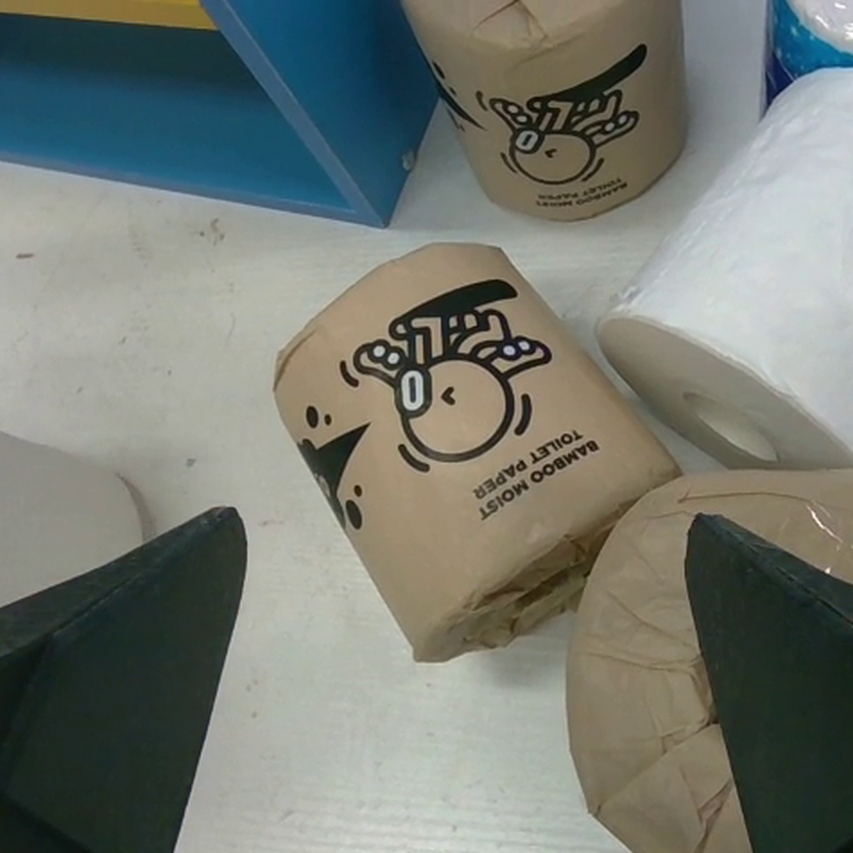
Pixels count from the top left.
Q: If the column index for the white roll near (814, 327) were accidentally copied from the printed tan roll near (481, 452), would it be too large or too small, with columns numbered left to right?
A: too small
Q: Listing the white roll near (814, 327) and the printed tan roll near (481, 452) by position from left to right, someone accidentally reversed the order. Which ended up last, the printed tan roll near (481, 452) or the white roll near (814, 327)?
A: the printed tan roll
